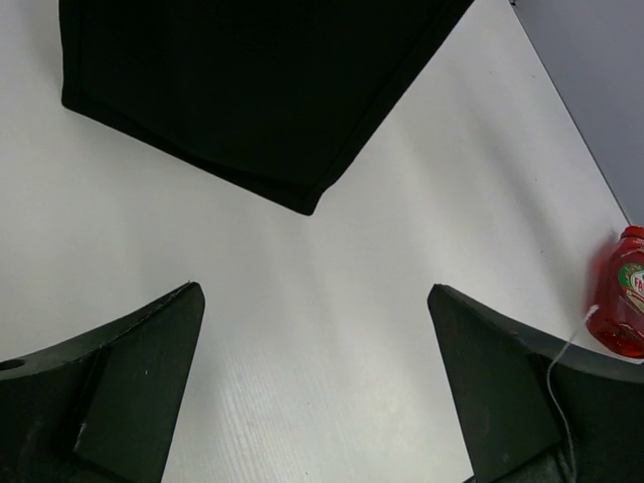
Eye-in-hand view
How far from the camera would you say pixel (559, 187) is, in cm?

About 60.6cm.

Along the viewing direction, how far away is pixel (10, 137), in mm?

About 321mm.

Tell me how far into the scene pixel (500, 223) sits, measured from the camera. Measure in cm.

About 52.2cm.

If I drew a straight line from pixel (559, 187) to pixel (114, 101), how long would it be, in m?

About 0.613m.

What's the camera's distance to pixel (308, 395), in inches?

About 13.5in.

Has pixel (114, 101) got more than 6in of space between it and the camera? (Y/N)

Y.

